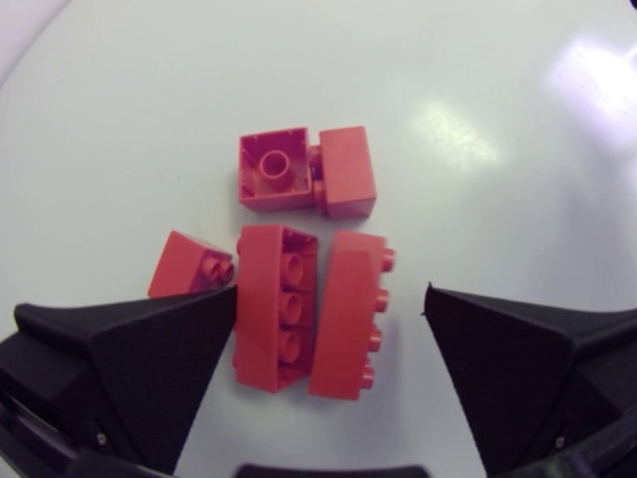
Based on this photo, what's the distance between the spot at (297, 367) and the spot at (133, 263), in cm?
Best guess: 10.9 centimetres.
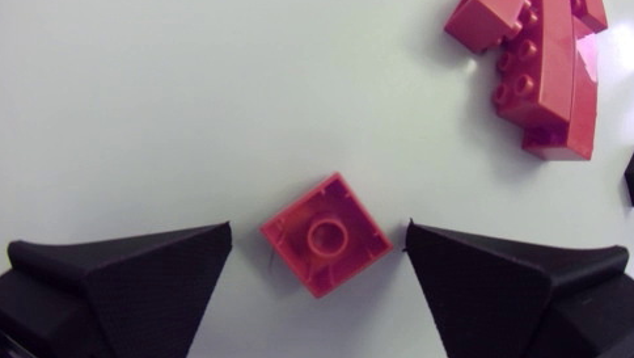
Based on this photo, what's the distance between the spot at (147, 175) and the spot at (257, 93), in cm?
Best guess: 6.1 centimetres.
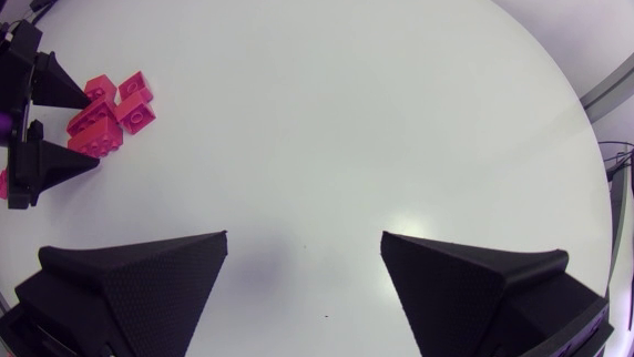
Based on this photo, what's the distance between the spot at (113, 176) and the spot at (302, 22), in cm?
Best guess: 27.2 centimetres.
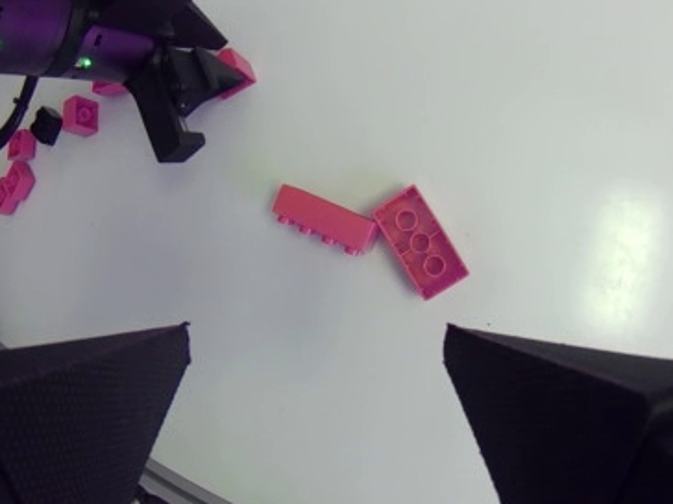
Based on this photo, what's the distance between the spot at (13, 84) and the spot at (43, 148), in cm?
Best guess: 14.4 centimetres.
